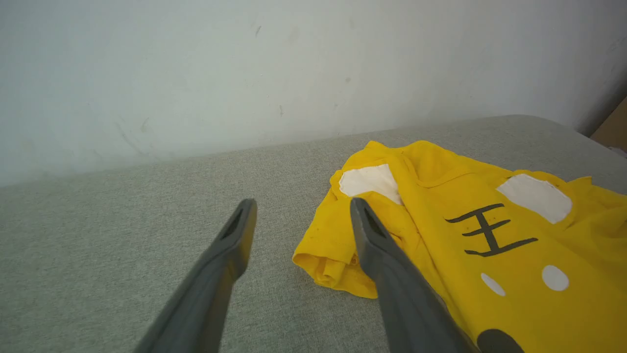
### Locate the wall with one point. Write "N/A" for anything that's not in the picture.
column 196, row 73

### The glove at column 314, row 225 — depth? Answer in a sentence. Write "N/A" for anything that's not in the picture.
N/A

